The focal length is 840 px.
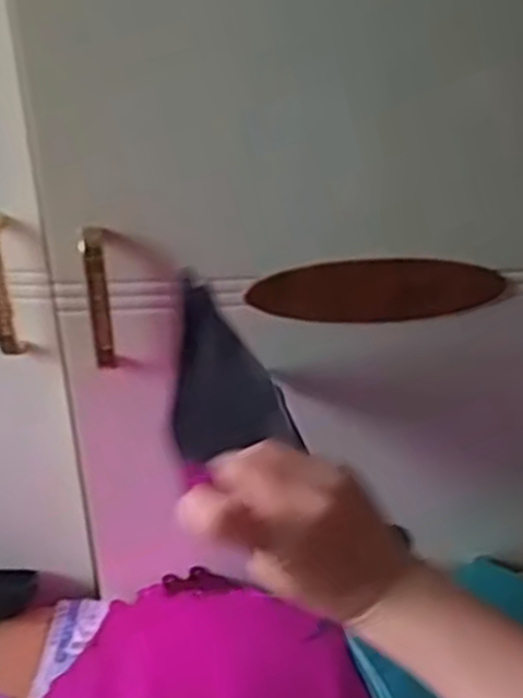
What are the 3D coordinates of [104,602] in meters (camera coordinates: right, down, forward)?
(-0.135, 0.222, 0.742)

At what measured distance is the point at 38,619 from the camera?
28.75 inches

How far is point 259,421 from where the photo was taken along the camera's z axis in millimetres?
584

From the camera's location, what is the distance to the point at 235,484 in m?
0.390

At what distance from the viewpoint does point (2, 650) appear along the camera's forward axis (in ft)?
2.295

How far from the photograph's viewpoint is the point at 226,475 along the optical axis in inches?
15.60

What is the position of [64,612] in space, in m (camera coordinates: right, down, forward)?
(-0.166, 0.228, 0.734)

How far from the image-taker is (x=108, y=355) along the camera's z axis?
0.621 meters

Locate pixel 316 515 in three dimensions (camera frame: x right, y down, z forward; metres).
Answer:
(0.026, 0.077, 0.383)

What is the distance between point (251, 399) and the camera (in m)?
0.578

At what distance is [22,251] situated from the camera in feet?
2.042

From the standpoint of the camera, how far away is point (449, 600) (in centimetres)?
39.4
